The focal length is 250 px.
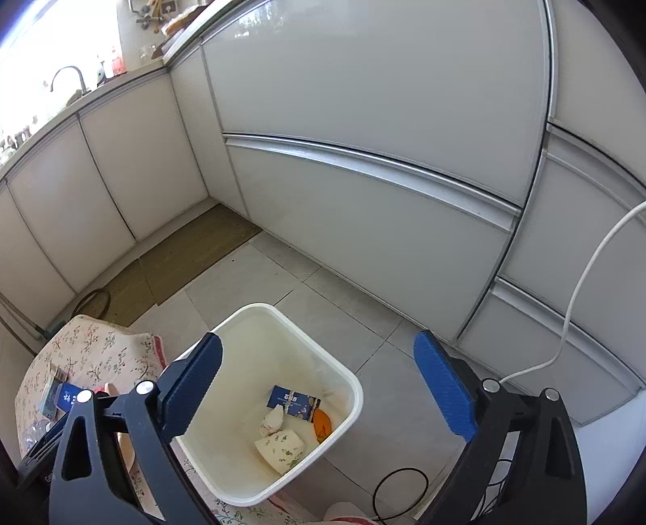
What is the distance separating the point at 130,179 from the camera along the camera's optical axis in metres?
0.738

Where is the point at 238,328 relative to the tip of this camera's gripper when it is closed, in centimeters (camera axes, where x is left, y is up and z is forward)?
(12.0, -5.4, 22.0)

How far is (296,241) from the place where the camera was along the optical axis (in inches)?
26.68

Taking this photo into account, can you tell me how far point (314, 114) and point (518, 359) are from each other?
548 millimetres

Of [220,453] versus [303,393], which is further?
[303,393]

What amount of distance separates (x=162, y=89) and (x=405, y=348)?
1.204 meters

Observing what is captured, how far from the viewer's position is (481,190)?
242 mm

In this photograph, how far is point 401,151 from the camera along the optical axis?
0.292 metres

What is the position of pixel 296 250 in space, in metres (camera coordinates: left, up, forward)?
(0.071, 0.056, 0.828)

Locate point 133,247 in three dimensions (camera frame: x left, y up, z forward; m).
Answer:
(0.818, 0.087, 0.877)

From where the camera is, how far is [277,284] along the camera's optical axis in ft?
2.412

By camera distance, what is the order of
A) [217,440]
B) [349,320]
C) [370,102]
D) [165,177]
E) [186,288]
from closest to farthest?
[370,102]
[217,440]
[349,320]
[186,288]
[165,177]

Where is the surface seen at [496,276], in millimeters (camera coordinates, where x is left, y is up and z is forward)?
(-249, -12, 284)

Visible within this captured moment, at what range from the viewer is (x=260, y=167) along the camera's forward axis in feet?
1.910

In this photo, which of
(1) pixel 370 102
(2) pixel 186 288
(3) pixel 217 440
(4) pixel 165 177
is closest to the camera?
(1) pixel 370 102

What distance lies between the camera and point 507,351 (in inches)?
12.81

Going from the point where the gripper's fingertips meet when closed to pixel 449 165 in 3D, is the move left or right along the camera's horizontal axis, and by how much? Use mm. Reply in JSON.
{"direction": "right", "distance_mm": 158}

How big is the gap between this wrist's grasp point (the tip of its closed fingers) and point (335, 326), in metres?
0.501

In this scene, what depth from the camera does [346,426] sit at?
0.221 m

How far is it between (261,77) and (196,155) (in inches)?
26.06

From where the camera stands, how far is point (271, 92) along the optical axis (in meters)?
0.381

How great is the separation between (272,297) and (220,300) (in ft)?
0.551

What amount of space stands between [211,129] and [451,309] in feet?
2.628

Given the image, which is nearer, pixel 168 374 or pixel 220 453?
pixel 168 374

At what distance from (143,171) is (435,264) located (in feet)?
3.426

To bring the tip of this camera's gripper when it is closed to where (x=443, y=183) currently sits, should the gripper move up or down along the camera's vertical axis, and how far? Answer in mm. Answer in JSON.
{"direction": "up", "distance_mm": 142}

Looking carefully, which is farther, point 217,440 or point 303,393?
point 303,393
